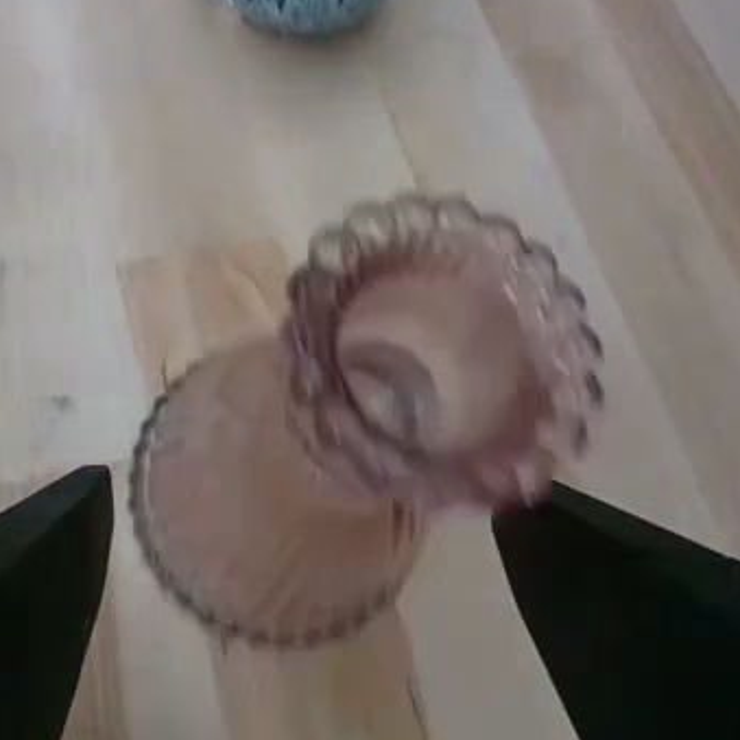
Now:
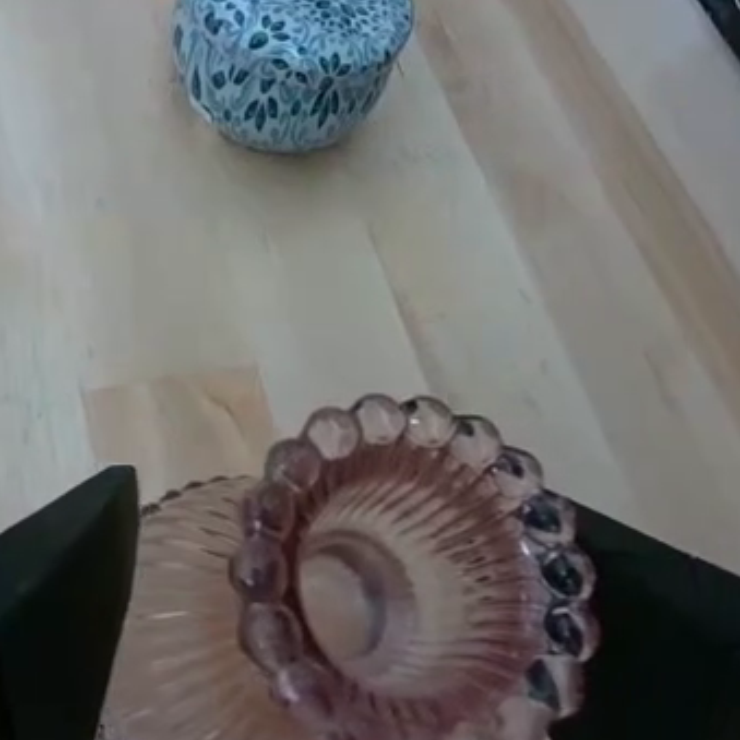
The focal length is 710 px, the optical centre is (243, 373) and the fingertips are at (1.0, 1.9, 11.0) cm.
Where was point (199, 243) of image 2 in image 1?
[221, 126]
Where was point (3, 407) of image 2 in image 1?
[43, 276]
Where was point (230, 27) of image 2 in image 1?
out of view
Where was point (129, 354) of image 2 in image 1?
[159, 228]
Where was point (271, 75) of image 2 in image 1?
out of view
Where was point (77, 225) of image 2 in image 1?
[106, 109]
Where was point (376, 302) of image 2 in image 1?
[394, 178]
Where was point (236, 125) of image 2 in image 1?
[258, 6]
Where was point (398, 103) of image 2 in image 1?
out of view
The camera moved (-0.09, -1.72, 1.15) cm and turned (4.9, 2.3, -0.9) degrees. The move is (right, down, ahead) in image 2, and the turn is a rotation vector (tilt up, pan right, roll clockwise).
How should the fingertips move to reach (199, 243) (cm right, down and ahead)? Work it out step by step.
Same point in image 1: (221, 126)
Lens distortion: small
Without the rotation = (221, 126) rotated by (-4.9, -2.3, 0.9) degrees = (197, 191)
Disparity in y = 191 − 243 = -52 px
Pixels from centre = 191 − 373 = -182 px
Depth = (focal length × move down − pixels from centre × move ahead) ÷ disparity = (710 × (-1.72) − (-182) × 1.15) ÷ (-52) = (-1221.2 − (-209.3)) ÷ (-52) = -1011.9 ÷ (-52) = 19.5 cm
Right of the camera = (x − centre x) × depth ÷ focal length = (199 − 243) × 19.5 ÷ 710 = -1.2 cm
Down from the camera = (y − centre y) × depth ÷ focal length = (243 − 373) × 19.5 ÷ 710 = -3.6 cm
Offset = (right, down, depth) − fingertips = (-1.2, -3.6, 19.5) − (1.0, 1.9, 11.0) = (-2.2, -5.5, 8.5) cm
Between the fingers? no
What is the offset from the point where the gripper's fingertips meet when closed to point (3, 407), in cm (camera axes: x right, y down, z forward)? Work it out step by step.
Same point in image 1: (43, 276)
Lens distortion: small
Without the rotation = (43, 276) rotated by (-4.9, -2.3, 0.9) degrees = (15, 333)
Disparity in y = 333 − 407 = -74 px
Pixels from centre = 333 − 373 = -40 px
Depth = (focal length × move down − pixels from centre × move ahead) ÷ disparity = (710 × (-1.72) − (-40) × 1.15) ÷ (-74) = (-1221.2 − (-46)) ÷ (-74) = -1175.2 ÷ (-74) = 15.9 cm
Right of the camera = (x − centre x) × depth ÷ focal length = (3 − 243) × 15.9 ÷ 710 = -5.4 cm
Down from the camera = (y − centre y) × depth ÷ focal length = (407 − 373) × 15.9 ÷ 710 = 0.8 cm
Offset = (right, down, depth) − fingertips = (-5.4, 0.8, 15.9) − (1.0, 1.9, 11.0) = (-6.4, -1.1, 4.9) cm
Between the fingers? no
